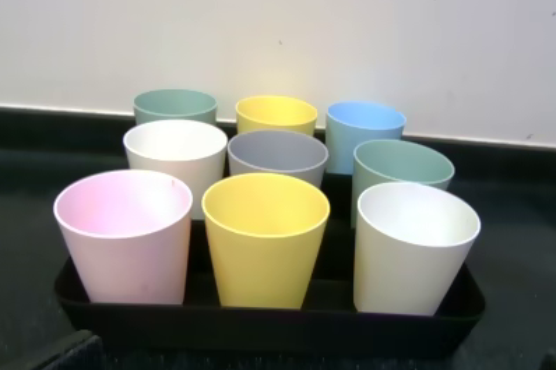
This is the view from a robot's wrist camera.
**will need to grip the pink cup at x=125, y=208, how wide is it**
65 mm.

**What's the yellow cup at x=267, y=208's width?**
63 mm.

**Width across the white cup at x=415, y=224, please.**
62 mm.

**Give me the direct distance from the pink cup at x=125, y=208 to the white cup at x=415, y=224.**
190 mm.

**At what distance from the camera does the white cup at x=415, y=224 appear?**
310 mm.

